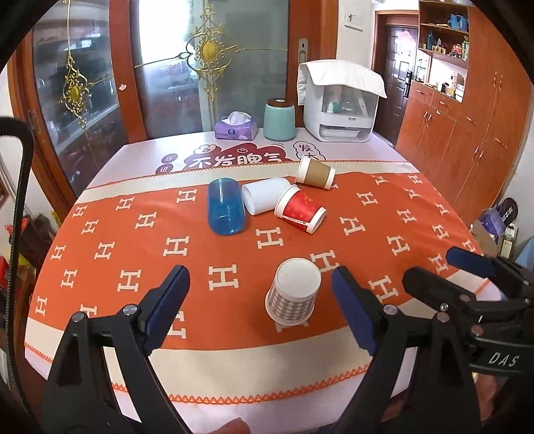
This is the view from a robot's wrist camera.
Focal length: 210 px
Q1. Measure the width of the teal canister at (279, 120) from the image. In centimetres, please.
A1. Looks like 11.0 cm.

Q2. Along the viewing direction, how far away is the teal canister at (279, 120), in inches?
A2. It's 25.5 in away.

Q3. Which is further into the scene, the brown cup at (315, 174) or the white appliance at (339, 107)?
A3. The white appliance lies farther out.

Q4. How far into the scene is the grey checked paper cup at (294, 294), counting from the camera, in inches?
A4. Close to 8.5 in.

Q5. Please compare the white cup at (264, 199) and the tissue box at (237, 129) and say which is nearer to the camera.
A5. That's the white cup.

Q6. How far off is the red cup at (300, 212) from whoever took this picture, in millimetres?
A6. I'd estimate 363 mm.

